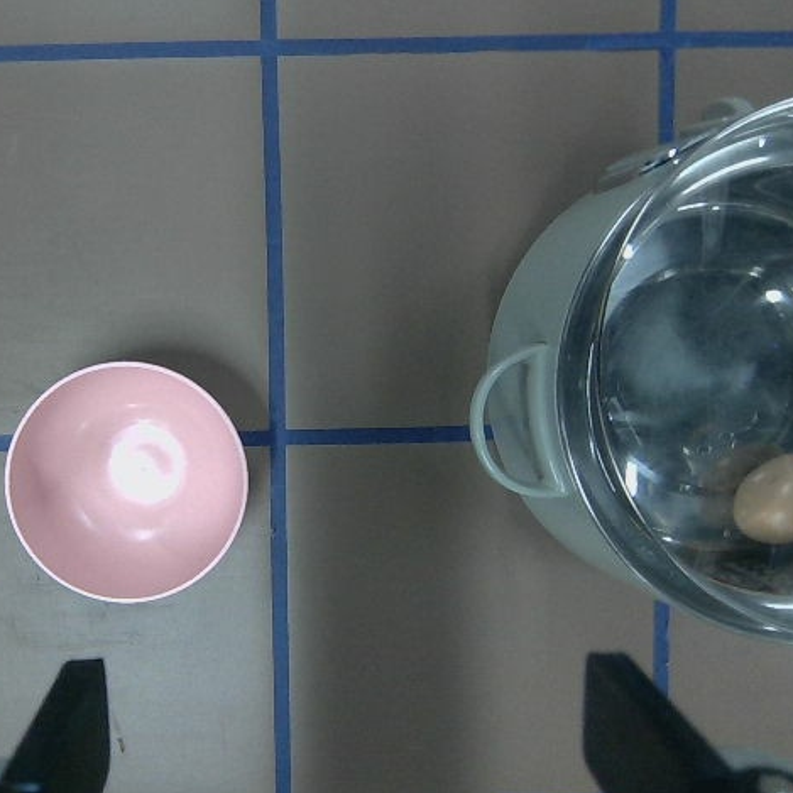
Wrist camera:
Want the lid farther from the image centre? Push it from which side, left or right? Answer: left
Scrolling through this picture from its lower end, which of the brown egg at (775,496) or the lid do you come across first? Answer: the brown egg
Should a person facing the camera turn left to look at the lid? Answer: yes
